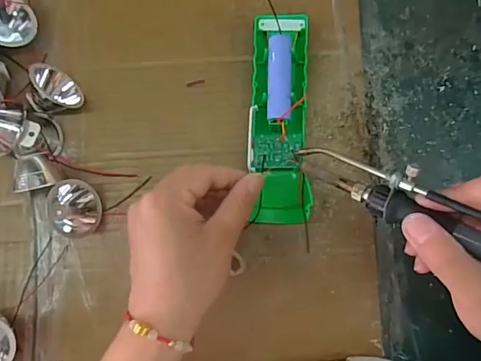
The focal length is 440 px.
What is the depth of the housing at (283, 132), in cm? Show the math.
Endpoints: (276, 15), (280, 224)
True span ≈ 15.6 cm
Span in pixels = √((280 − 276)² + (224 − 15)²) = 209 px
Distance = focal length × true span ÷ span in pixels = 440 × 15.6 ÷ 209 = 32.8 cm
